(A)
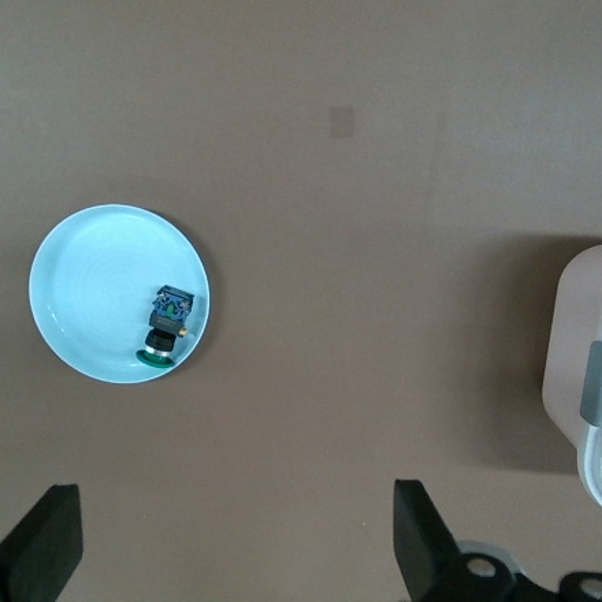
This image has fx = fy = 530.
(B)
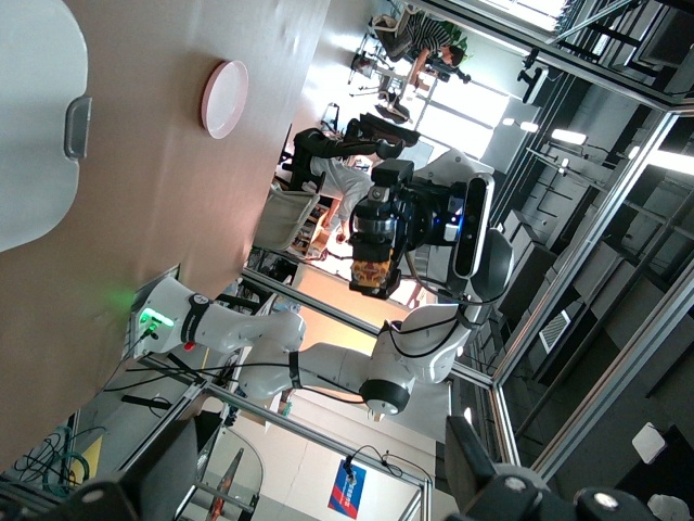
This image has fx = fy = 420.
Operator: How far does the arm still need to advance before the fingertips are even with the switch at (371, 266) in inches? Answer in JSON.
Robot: {"answer_in": 11.8}
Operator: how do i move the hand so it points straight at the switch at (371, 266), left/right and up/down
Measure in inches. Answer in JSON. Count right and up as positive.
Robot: {"right_in": 1.3, "up_in": 1.4}
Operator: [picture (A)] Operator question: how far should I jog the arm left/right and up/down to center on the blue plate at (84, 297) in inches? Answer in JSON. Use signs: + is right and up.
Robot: {"right_in": -7.4, "up_in": 0.8}
